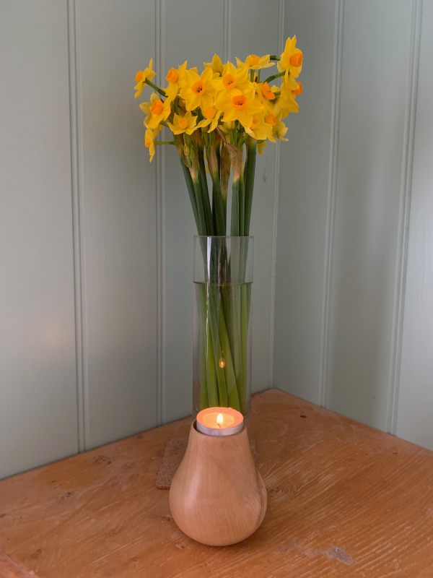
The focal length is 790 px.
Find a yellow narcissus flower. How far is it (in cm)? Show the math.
Pixel: (239, 106)
Edges: (216, 100), (261, 111)
Size in the image = sqrt((261 - 216)**2 + (111 - 100)**2) = 46 px
True size ~ 4.2 cm
Distance from the camera = focal length * true size / size in the image = 790 * 4.2 / 46 = 72.1 cm
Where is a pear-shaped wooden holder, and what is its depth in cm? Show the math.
Pixel: (218, 489)
Edges: (215, 436), (221, 545)
Size in the image = sqrt((221 - 215)**2 + (545 - 436)**2) = 109 px
True size ~ 9.4 cm
Distance from the camera = focal length * true size / size in the image = 790 * 9.4 / 109 = 68.1 cm
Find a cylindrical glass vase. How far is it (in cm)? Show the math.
Pixel: (223, 322)
Edges: (221, 406), (223, 237)
Size in the image = sqrt((223 - 221)**2 + (406 - 237)**2) = 169 px
True size ~ 16.9 cm
Distance from the camera = focal length * true size / size in the image = 790 * 16.9 / 169 = 79.0 cm
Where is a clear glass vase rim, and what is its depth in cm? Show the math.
Pixel: (224, 237)
Edges: (194, 236), (253, 237)
Size in the image = sqrt((253 - 194)**2 + (237 - 236)**2) = 59 px
True size ~ 5.8 cm
Distance from the camera = focal length * true size / size in the image = 790 * 5.8 / 59 = 77.7 cm
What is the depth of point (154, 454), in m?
0.84
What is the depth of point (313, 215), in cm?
96.5
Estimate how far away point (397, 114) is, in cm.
85.8
